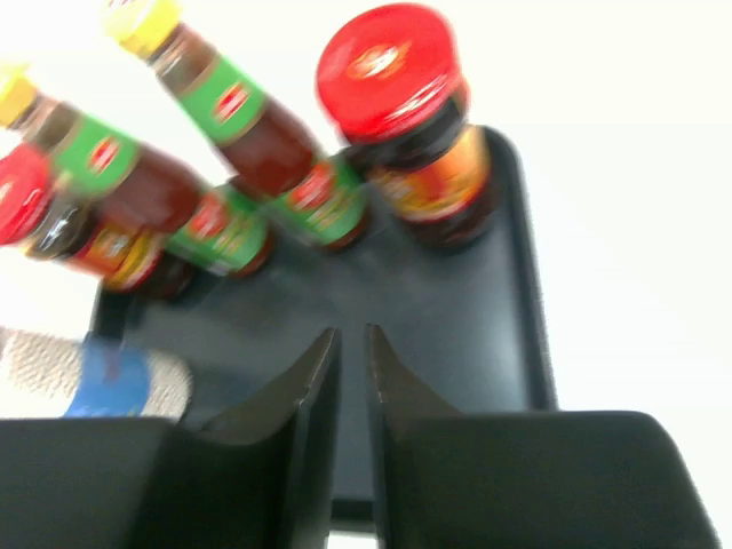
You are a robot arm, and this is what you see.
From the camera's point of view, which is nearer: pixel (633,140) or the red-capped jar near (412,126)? The red-capped jar near (412,126).
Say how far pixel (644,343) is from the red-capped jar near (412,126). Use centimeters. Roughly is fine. 17 centimeters.
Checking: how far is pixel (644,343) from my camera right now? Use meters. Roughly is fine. 0.23 meters.
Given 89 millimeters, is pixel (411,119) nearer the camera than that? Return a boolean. False
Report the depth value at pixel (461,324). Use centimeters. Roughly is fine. 27 centimeters.
